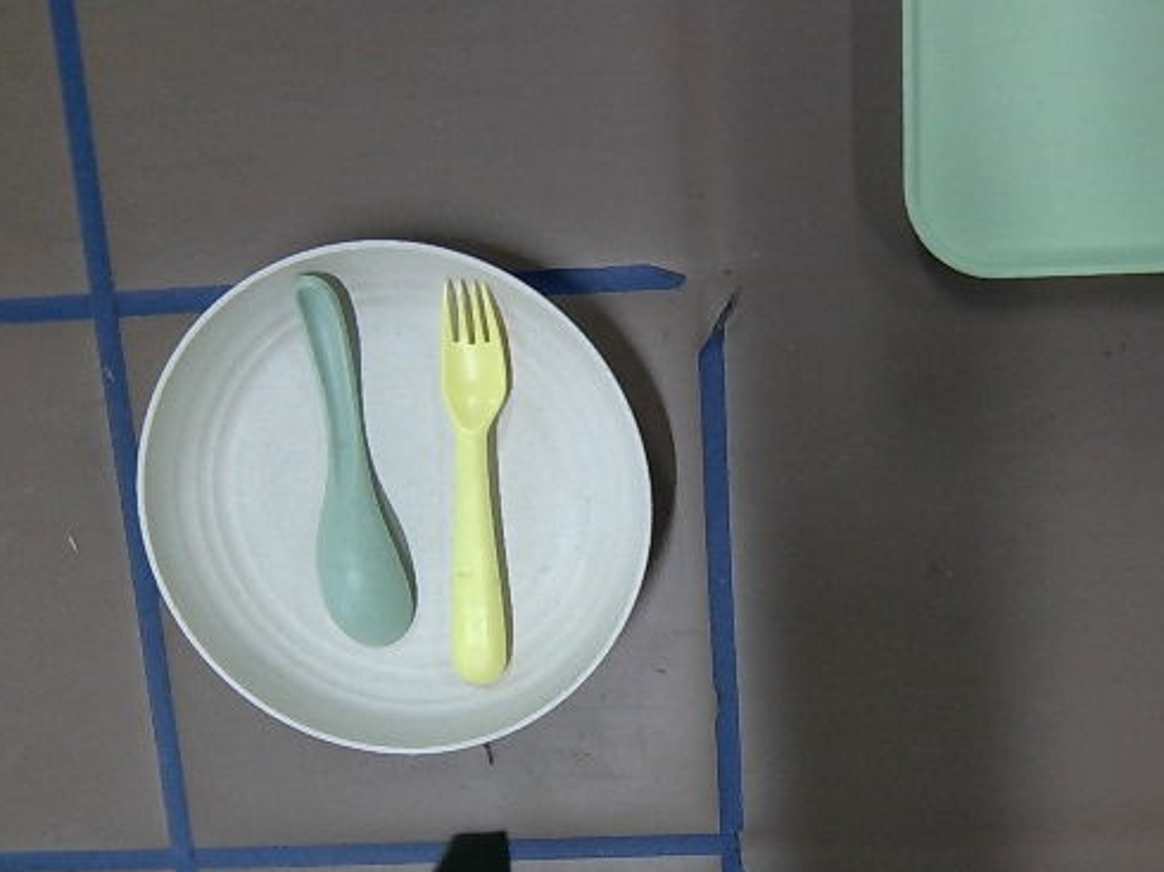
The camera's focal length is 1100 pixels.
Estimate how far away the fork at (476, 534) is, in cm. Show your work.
True size ≈ 16.6 cm
Edges: (476, 283), (476, 683)
Apparent size = 683 - 283 = 400 px
Depth = focal length × true size / apparent size = 1100 × 16.6 / 400 = 45.6 cm
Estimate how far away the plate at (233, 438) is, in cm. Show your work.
True size ≈ 20.6 cm
Edges: (138, 496), (649, 496)
Apparent size = 649 - 138 = 511 px
Depth = focal length × true size / apparent size = 1100 × 20.6 / 511 = 44.3 cm
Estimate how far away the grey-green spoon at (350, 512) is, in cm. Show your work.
True size ≈ 15.5 cm
Edges: (299, 280), (380, 644)
Apparent size = √((380 - 299)² + (644 - 280)²) = 373 px
Depth = focal length × true size / apparent size = 1100 × 15.5 / 373 = 45.7 cm
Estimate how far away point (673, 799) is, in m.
0.49
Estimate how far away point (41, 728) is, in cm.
48.4
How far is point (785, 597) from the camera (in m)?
0.47
